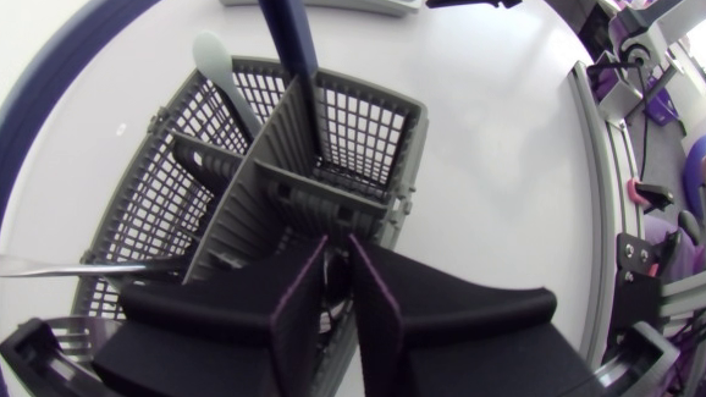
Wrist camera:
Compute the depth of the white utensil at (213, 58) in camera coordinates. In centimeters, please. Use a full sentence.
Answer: In this image, the depth of the white utensil at (213, 58) is roughly 14.4 centimeters.
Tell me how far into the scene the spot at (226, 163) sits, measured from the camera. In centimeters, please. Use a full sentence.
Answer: Measured from the camera, the spot at (226, 163) is 14.8 centimeters away.
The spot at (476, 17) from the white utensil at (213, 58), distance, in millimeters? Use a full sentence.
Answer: The spot at (476, 17) and the white utensil at (213, 58) sit about 417 millimeters from each other.
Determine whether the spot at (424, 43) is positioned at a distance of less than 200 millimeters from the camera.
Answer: no
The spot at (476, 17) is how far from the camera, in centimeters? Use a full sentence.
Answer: The distance between the lens and the spot at (476, 17) is 35.2 centimeters.
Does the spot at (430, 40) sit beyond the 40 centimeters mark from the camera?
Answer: no
